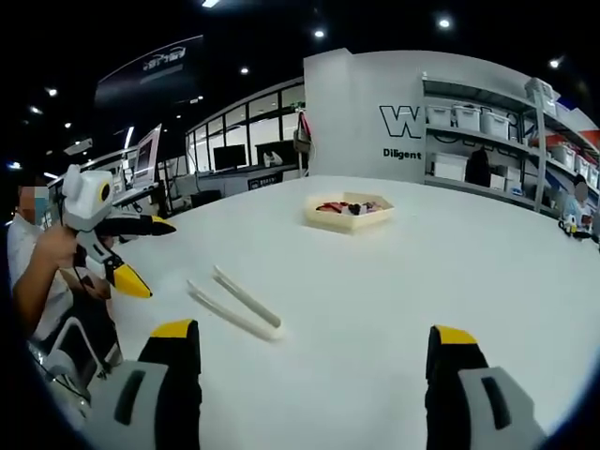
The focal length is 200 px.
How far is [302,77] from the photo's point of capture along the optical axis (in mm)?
2772

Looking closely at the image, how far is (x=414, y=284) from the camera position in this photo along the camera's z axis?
215mm

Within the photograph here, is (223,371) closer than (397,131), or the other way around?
(223,371)

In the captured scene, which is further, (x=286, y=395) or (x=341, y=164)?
(x=341, y=164)

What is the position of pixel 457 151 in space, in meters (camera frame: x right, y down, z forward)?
(1.837, -1.081, 1.816)

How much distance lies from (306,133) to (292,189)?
2.07m

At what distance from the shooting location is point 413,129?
203.4 centimetres

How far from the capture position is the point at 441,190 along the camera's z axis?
2.575ft

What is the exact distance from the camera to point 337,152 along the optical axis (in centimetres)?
253.3

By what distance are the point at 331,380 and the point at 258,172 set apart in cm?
236.4

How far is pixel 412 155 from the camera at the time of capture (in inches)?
86.15

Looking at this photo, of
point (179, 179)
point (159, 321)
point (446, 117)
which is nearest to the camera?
point (159, 321)

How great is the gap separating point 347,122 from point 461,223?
244.4 centimetres

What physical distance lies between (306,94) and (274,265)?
2.96 meters

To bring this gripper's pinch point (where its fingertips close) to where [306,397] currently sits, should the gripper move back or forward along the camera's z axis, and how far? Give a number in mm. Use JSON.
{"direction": "back", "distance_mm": 22}

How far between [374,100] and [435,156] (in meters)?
1.15

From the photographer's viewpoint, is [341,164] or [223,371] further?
[341,164]

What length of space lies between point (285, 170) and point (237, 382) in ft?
8.57

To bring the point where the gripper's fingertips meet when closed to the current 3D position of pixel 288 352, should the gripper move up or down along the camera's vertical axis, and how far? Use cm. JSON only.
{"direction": "down", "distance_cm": 4.1}

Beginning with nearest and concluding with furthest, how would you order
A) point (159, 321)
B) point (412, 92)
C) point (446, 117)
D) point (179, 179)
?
point (159, 321) < point (446, 117) < point (412, 92) < point (179, 179)

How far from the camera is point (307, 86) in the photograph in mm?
2272

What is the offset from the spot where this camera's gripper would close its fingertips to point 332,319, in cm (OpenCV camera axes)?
(0.9, 2.4, 5.1)

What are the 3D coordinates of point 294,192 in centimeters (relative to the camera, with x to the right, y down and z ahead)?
(-6.2, -17.0, 74.1)

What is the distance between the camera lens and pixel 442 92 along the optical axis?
4.809 feet

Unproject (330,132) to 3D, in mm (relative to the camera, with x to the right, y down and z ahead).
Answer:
(265, -1442, 2450)

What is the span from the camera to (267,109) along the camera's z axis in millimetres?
3436

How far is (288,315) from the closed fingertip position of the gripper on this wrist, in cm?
7.1
